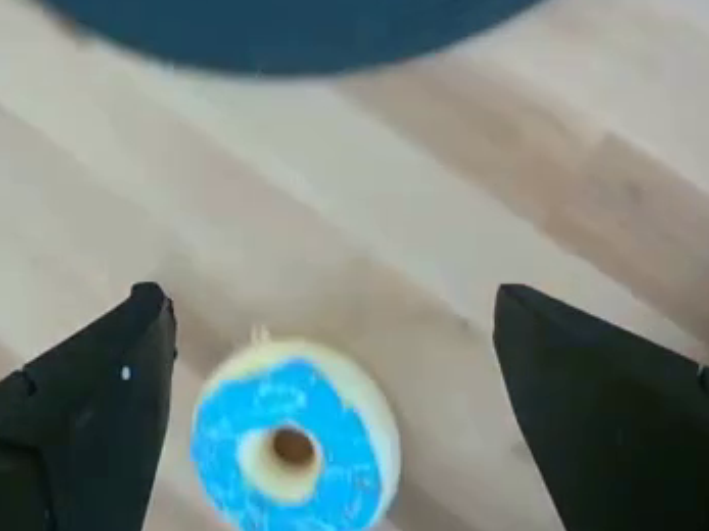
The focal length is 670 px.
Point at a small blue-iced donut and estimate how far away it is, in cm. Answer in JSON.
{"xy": [293, 436], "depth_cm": 24.1}
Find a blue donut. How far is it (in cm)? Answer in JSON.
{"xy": [287, 397], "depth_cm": 23.6}
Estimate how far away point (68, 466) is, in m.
0.064
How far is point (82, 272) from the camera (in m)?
0.286
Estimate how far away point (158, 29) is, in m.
0.266
